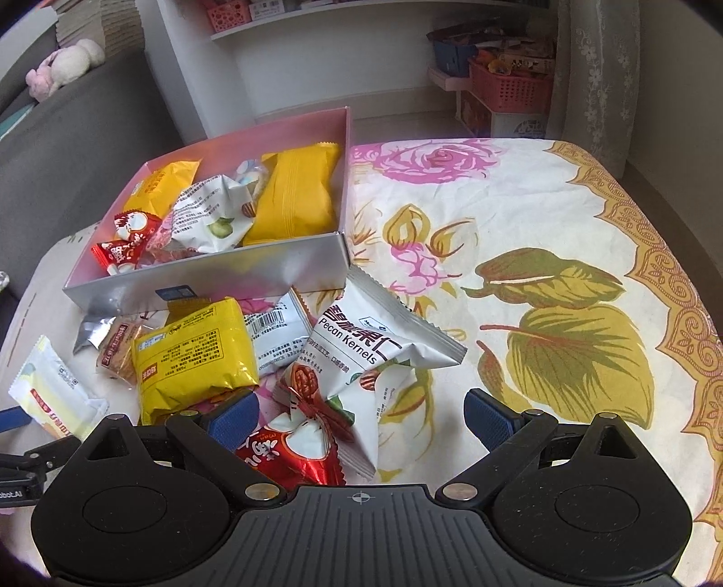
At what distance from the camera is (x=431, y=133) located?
93.5 centimetres

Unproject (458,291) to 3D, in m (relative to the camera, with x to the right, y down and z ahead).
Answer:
(0.059, -0.013, 0.202)

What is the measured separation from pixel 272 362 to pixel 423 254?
0.121 meters

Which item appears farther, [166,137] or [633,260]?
[166,137]

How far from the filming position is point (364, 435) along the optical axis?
136 mm

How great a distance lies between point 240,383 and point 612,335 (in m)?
0.218

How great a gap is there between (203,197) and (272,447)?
0.544ft

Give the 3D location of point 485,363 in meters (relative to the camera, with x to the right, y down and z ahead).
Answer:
(0.067, 0.028, 0.174)

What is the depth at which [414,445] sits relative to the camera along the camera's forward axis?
155mm

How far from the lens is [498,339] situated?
0.593 ft

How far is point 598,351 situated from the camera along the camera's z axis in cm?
16.5

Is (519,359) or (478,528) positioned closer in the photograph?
(478,528)

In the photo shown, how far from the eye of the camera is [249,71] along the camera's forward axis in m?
0.841

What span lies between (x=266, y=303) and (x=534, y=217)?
0.208m

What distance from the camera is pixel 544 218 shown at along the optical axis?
0.230 metres

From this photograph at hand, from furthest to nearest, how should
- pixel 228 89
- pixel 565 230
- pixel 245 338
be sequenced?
1. pixel 228 89
2. pixel 565 230
3. pixel 245 338

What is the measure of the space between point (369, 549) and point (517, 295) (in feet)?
0.610

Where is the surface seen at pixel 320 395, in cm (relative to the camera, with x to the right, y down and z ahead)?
(-1.7, 3.4, 13.6)

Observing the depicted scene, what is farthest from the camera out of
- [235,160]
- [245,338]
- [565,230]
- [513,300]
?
[235,160]

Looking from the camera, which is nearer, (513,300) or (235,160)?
(513,300)

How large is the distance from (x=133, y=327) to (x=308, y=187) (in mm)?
160

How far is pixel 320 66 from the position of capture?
871mm

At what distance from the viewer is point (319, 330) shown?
149mm
